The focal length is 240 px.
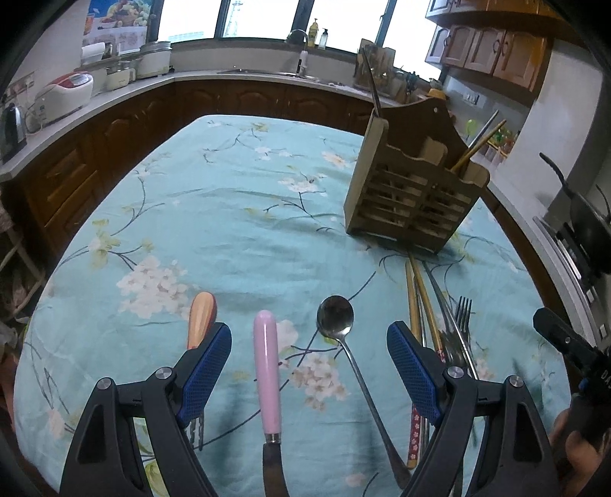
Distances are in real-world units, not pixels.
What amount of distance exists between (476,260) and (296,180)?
34.2 cm

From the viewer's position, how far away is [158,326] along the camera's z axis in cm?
18.5

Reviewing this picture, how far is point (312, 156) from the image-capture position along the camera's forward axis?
0.467 m

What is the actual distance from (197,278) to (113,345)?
11.3 centimetres

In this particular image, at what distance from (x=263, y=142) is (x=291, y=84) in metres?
0.892

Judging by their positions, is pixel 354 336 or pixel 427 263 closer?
pixel 354 336

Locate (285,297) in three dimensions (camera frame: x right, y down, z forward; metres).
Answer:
(-0.021, 0.035, 0.233)

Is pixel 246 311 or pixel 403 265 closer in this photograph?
pixel 246 311

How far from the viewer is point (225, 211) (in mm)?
305

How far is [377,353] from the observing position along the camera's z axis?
20.8 cm

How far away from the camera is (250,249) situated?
0.268 m

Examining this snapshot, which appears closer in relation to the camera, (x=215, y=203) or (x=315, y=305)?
(x=315, y=305)

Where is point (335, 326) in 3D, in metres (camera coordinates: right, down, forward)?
(0.026, 0.061, 0.219)

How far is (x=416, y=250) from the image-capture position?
0.331 metres

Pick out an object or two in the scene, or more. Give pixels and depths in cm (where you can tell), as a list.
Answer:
- pan (588, 221)
- steel spoon (335, 317): 22.5 cm
- table (229, 213): 30.3 cm
- grey counter (115, 95)
- pink-handled knife (267, 367): 17.7 cm
- wooden slatted utensil holder (414, 191): 27.6 cm

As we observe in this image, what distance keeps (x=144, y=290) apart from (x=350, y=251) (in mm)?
244

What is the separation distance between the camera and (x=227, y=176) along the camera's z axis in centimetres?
36.4

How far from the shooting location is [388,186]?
274mm
